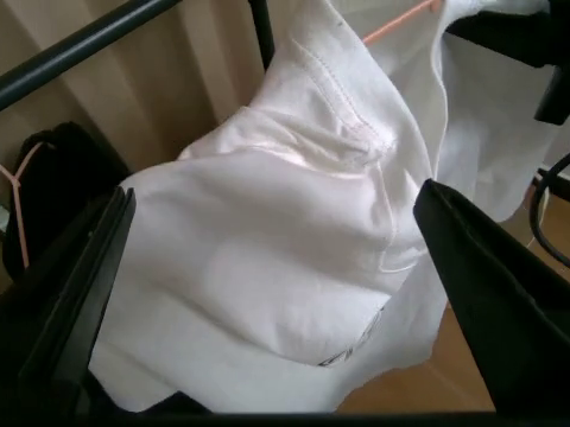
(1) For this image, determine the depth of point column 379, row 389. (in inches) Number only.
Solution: 48.2
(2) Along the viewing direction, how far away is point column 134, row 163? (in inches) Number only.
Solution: 27.7
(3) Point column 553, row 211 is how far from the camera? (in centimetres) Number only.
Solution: 147.8
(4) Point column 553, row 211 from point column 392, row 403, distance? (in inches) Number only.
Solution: 35.9
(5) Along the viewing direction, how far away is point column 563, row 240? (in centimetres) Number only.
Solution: 141.3
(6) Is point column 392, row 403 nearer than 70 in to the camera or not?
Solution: Yep
